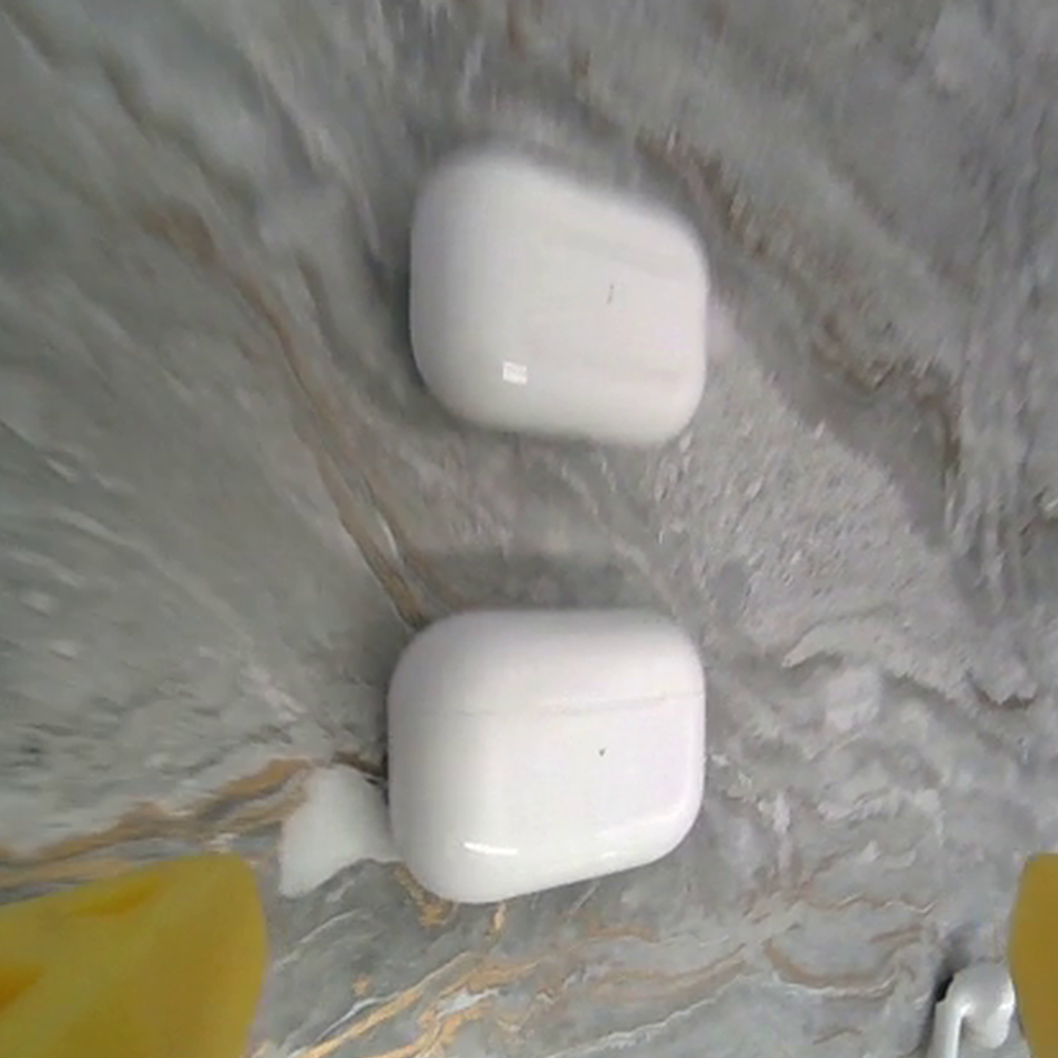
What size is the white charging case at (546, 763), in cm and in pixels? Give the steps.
Physical size ≈ 4.3 cm
Endpoints: (546, 612), (546, 885)
Size in the image = 885 − 612 = 273 px
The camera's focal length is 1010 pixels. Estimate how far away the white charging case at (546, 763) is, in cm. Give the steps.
Distance from the camera = focal length × physical size / size in the image = 1010 × 4.3 / 273 = 15.9 cm
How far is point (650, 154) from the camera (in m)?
0.21
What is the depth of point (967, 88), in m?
0.31
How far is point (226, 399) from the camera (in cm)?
14.5
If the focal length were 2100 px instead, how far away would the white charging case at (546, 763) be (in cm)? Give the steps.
Distance from the camera = focal length × physical size / size in the image = 2100 × 4.3 / 273 = 33.1 cm
